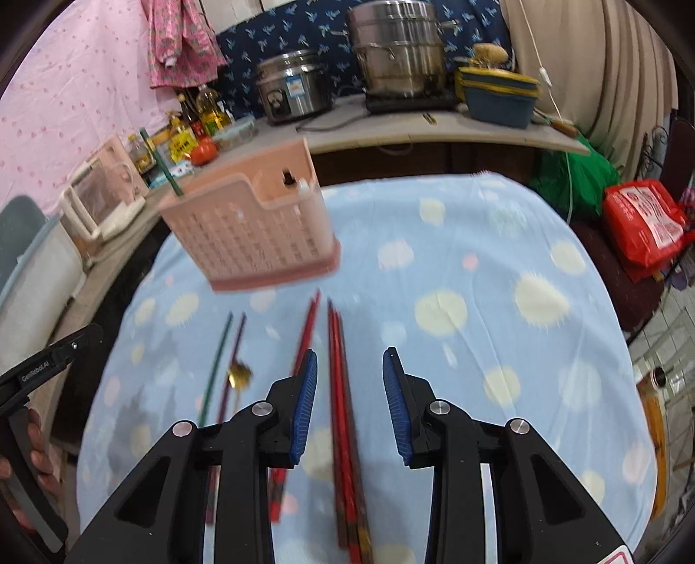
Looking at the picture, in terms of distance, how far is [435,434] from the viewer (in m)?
0.070

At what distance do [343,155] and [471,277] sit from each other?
0.538 m

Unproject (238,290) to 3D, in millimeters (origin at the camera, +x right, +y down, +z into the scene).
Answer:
(-144, -3, 330)

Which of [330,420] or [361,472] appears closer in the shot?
[361,472]

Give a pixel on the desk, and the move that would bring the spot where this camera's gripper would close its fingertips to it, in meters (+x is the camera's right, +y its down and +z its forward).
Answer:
(500, 303), offset (0.145, -0.025, 0.103)

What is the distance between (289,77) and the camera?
633 mm

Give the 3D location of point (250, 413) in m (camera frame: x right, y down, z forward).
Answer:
(-0.031, 0.038, 0.074)

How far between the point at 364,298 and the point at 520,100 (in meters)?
0.614

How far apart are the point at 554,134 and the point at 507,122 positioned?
6.24 inches

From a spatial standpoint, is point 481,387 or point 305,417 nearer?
point 305,417

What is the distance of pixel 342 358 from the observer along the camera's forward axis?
23.8 cm

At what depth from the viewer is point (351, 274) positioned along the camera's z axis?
304 millimetres

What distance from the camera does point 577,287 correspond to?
0.700ft

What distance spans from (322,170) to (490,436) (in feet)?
2.426

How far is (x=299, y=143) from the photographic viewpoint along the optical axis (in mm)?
247

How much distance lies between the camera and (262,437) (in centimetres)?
6.9

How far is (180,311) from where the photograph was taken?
0.334 m

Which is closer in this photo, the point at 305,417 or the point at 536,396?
the point at 305,417

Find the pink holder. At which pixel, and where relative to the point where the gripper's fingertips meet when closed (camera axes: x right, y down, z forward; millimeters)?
(256, 234), offset (-98, -97, 136)
